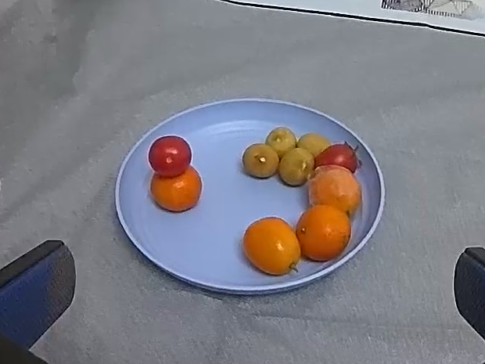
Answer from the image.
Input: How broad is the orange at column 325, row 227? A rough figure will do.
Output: 4 centimeters
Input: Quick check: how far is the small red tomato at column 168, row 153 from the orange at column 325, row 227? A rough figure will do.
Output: 12 centimeters
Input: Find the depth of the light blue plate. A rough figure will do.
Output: 40 centimeters
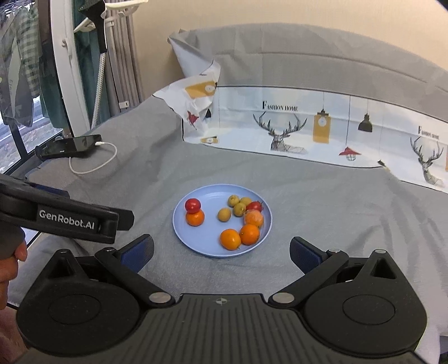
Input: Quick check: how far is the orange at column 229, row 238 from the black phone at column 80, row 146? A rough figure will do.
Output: 36 centimeters
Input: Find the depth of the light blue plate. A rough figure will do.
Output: 39 centimeters
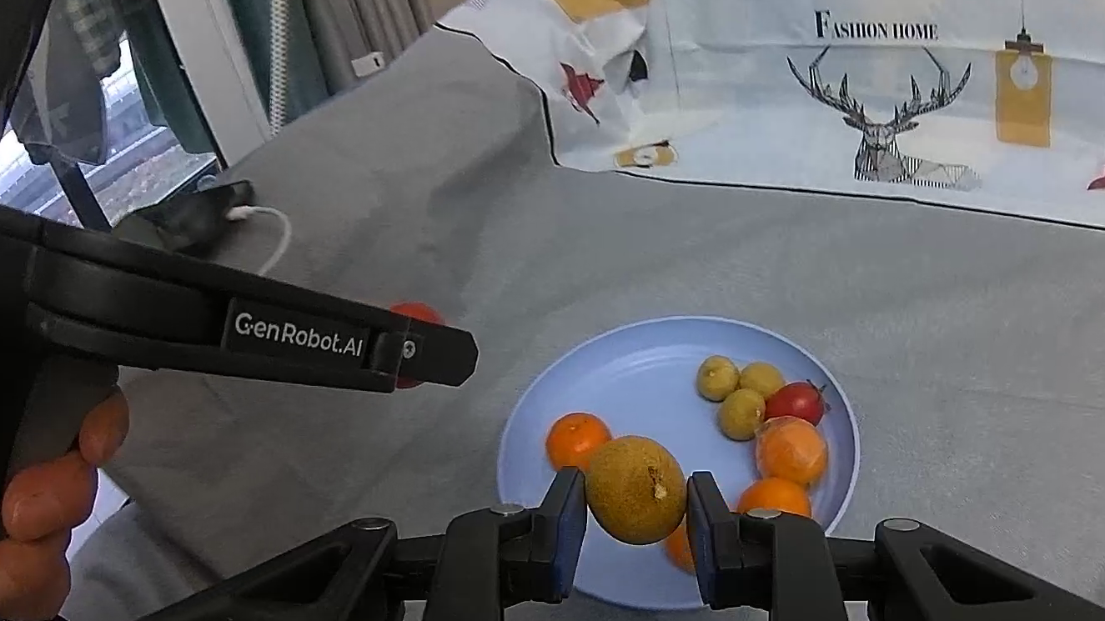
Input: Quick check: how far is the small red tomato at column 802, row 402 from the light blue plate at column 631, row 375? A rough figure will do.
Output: 11 centimeters
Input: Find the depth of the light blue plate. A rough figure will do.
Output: 39 centimeters
